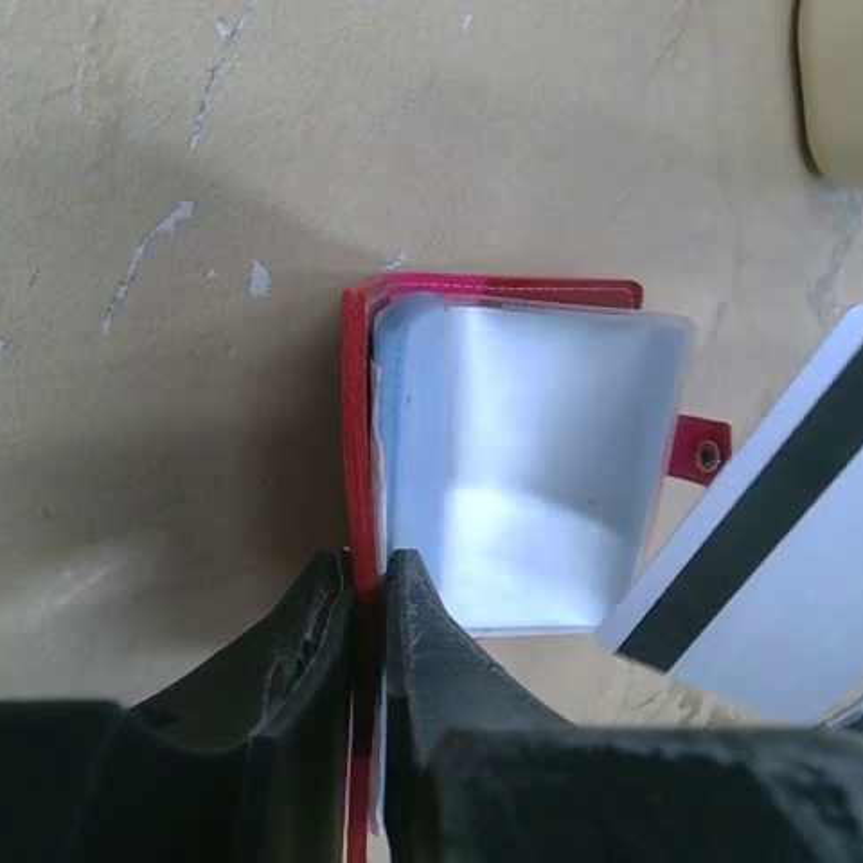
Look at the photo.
Please estimate the fingertips' distance from the red cover at 700,441.
4.1 in
